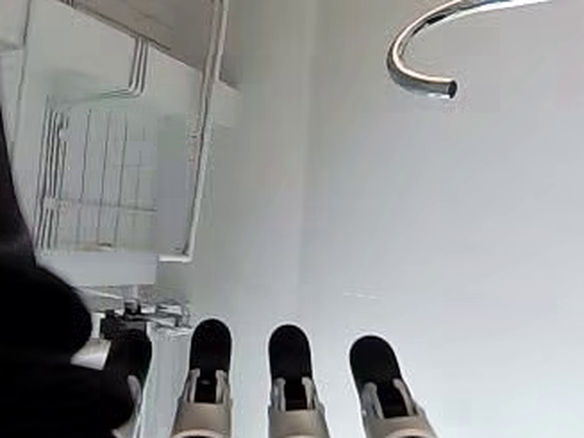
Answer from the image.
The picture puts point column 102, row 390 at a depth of 0.06 meters.
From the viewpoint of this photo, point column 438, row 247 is 1.91 meters away.
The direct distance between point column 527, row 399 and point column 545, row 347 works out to 0.16 meters.
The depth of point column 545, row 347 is 1.71 meters.
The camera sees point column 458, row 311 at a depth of 1.85 meters.
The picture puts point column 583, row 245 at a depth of 1.67 meters.
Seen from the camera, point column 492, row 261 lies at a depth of 1.81 meters.
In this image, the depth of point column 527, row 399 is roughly 1.73 meters.
